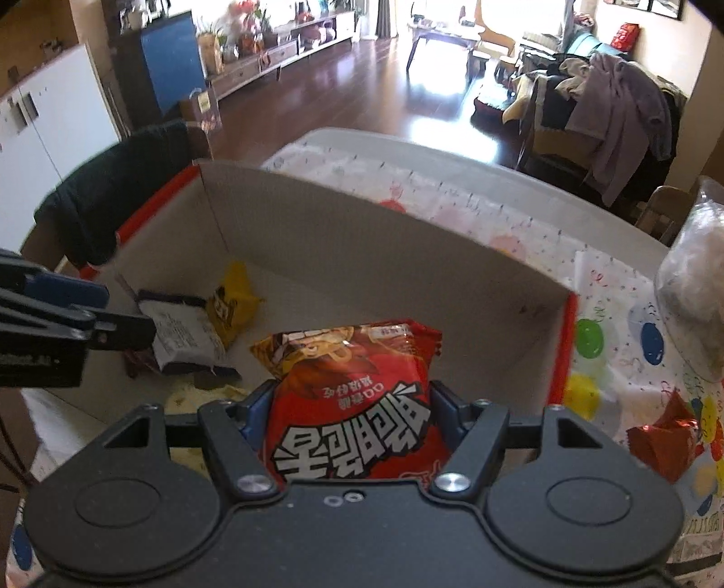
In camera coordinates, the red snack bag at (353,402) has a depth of 119 mm.
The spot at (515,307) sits 188 mm from the camera.
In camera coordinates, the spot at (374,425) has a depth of 115 mm.
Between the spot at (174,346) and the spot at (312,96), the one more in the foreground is the spot at (174,346).
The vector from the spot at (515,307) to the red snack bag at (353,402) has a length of 125 mm.
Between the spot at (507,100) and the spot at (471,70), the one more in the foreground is the spot at (507,100).
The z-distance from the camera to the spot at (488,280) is 185 mm.
